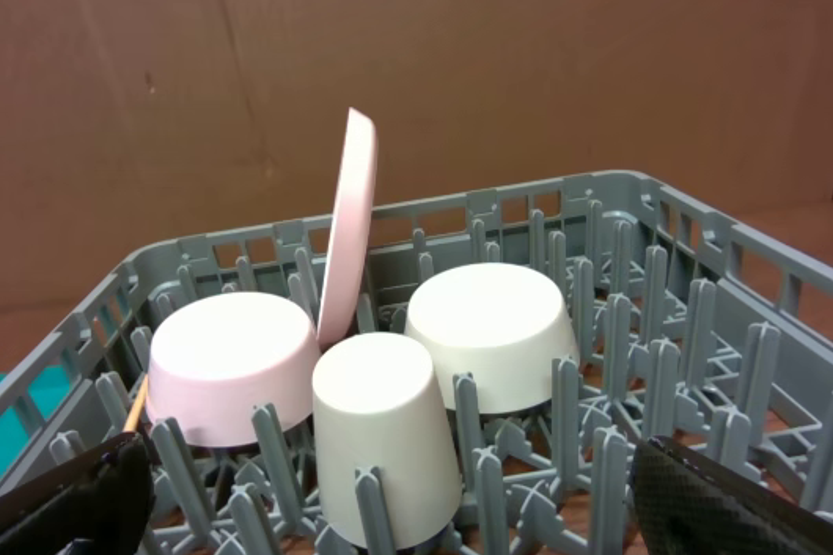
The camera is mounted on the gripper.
remaining end effector advance to the cup seen at 381,419: 10 centimeters.
TCP lateral offset to the pale pink plate seen at 355,184: 2 centimeters left.
fingertip-to-wooden chopstick lateral offset: 16 centimeters left.
remaining end effector advance to the pale pink plate seen at 355,184: 23 centimeters.
